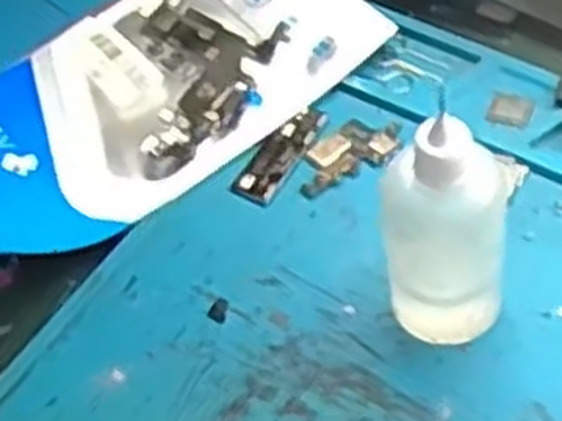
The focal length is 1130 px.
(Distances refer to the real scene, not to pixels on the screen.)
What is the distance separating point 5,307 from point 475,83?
0.574 ft

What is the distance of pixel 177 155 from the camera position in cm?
39.5

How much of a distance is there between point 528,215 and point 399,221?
0.242 ft

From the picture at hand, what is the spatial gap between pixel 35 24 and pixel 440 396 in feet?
0.69

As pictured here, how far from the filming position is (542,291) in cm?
34.5

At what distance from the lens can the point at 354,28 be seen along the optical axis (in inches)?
16.47

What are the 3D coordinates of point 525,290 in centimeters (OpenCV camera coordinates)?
(7.6, 2.5, 34.8)

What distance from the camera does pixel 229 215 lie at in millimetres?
381

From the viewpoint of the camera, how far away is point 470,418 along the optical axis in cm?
32.6

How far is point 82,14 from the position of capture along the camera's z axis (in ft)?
1.45

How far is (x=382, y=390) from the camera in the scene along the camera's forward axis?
0.34 m

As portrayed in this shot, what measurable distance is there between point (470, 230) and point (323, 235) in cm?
7.7

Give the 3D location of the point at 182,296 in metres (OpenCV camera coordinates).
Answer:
(-0.031, 0.028, 0.365)

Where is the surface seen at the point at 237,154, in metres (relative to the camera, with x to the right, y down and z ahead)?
(-0.015, -0.019, 0.396)

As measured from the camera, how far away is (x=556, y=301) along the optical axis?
1.122 feet

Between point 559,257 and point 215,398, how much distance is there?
11.7 centimetres

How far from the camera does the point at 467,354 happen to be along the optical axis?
33.8cm
